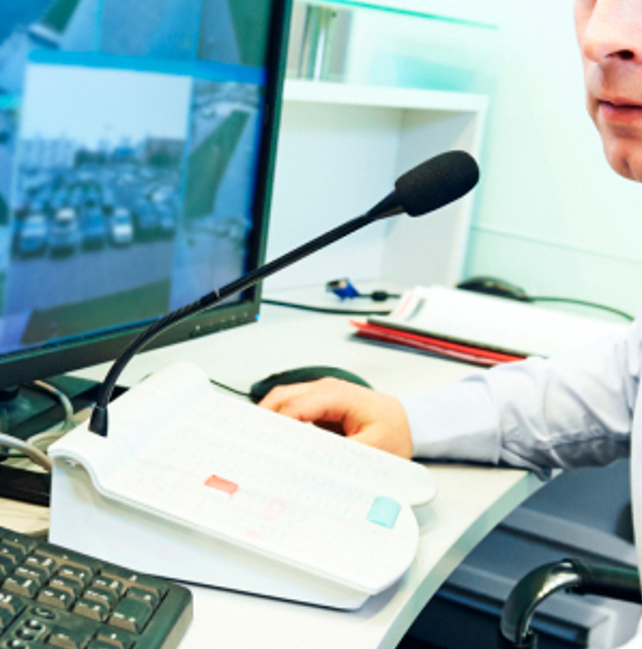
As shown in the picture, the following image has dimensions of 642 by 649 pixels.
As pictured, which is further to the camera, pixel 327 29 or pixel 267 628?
pixel 327 29

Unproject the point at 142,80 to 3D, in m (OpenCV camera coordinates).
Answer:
(-0.15, -0.21, 1.08)

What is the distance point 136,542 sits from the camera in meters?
0.82

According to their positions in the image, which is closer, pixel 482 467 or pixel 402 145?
pixel 482 467

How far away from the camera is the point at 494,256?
2.41 metres

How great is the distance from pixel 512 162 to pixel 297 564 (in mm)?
1679

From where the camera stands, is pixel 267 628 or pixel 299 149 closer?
pixel 267 628

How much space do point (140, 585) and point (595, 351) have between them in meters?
0.75

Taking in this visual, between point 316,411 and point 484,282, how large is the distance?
93 centimetres

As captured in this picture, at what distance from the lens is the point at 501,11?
2345 millimetres

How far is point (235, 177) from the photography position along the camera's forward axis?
4.12 ft

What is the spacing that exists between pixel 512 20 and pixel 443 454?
134 cm

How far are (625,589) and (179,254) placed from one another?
0.52 meters

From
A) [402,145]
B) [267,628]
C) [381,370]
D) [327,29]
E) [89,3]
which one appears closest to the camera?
[267,628]

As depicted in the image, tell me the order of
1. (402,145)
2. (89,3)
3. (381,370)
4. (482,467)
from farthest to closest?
(402,145), (381,370), (482,467), (89,3)

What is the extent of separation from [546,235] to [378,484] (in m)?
1.45

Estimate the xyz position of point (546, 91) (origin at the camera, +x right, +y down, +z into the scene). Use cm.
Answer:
(42, -43, 231)

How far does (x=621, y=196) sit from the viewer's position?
2.26 meters

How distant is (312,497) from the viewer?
2.95 feet

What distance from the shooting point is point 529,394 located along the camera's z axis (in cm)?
128

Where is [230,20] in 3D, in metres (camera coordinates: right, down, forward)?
(-0.09, -0.29, 1.19)

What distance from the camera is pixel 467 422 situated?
3.99 ft

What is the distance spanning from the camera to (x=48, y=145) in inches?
38.7
